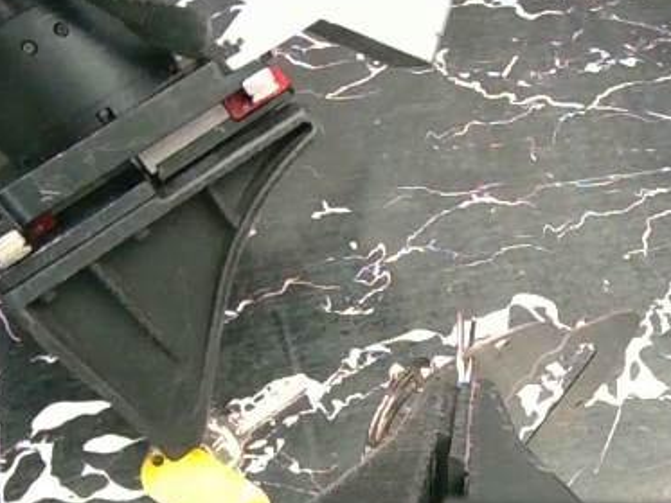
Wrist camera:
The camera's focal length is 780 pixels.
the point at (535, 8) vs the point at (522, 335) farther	the point at (535, 8)
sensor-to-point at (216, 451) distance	29.4 cm
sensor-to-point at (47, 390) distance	30.5 cm
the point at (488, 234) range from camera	34.3 cm
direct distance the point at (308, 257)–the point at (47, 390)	10.8 cm
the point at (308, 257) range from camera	33.5 cm
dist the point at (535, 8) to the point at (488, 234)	14.9 cm
